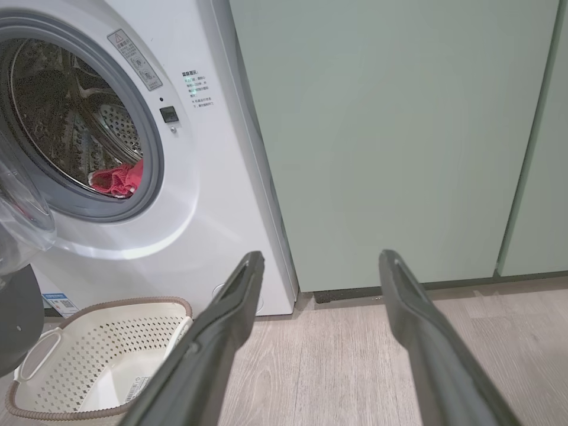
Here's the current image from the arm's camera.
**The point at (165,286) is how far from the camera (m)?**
About 0.685 metres.

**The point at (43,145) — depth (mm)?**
Its depth is about 676 millimetres.

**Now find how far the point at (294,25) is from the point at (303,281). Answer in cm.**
Roughly 46.7 centimetres in a straight line.

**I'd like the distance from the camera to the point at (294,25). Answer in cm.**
I'd estimate 39.9 centimetres.

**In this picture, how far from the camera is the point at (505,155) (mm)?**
The point at (505,155) sits about 442 millimetres away.

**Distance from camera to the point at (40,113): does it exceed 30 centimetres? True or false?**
true

